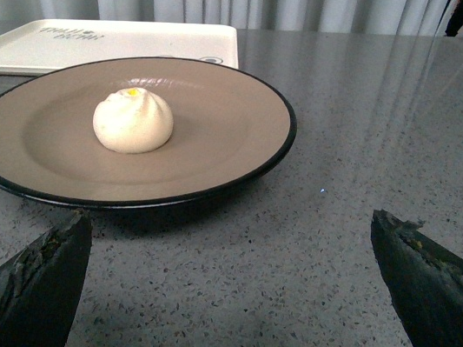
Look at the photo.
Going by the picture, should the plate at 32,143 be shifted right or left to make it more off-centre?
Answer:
Left
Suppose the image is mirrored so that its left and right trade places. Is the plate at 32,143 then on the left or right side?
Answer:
Right
